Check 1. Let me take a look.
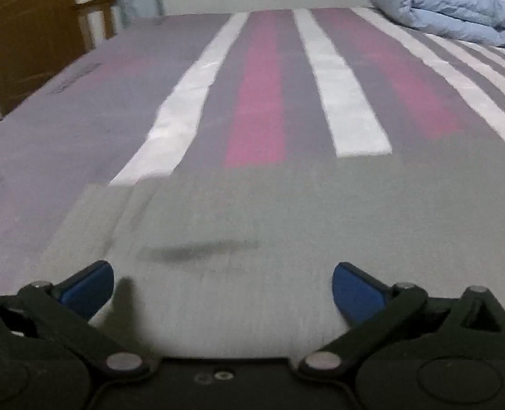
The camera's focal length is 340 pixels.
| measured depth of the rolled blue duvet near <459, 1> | 623 millimeters |
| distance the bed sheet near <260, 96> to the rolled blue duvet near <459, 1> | 678 millimeters |
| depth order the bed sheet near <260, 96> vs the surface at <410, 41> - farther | The surface at <410, 41> |
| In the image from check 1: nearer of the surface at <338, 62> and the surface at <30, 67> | The surface at <338, 62> |
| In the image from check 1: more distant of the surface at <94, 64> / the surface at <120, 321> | The surface at <94, 64> |
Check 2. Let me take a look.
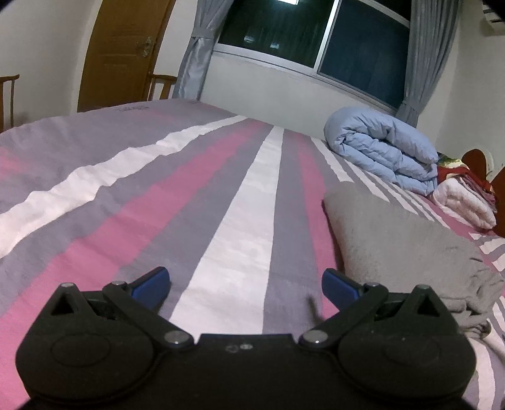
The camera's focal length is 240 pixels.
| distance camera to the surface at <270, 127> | 1049 millimeters |
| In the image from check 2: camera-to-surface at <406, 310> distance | 66 millimeters |
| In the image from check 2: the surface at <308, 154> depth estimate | 694 millimeters |
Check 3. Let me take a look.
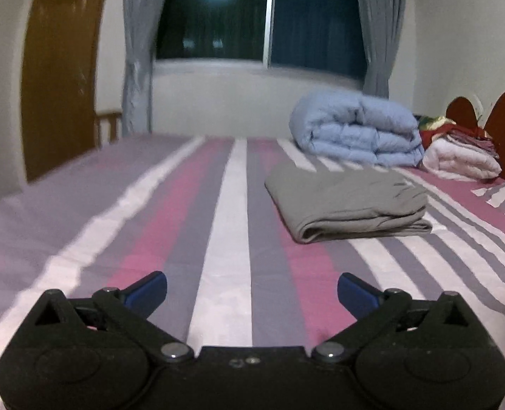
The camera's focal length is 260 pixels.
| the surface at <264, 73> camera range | 1690 millimeters |
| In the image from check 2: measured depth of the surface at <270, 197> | 337 millimeters |
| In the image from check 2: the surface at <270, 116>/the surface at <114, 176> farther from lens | The surface at <270, 116> |
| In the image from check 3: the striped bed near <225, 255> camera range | 324 millimeters |
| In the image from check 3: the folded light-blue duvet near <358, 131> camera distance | 938 millimeters |
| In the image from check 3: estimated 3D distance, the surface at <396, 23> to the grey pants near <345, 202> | 2033 millimeters |
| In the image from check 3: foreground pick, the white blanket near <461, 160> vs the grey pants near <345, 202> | The grey pants |
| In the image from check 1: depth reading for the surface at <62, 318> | 72 millimeters |
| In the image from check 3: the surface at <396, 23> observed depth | 1471 millimeters |
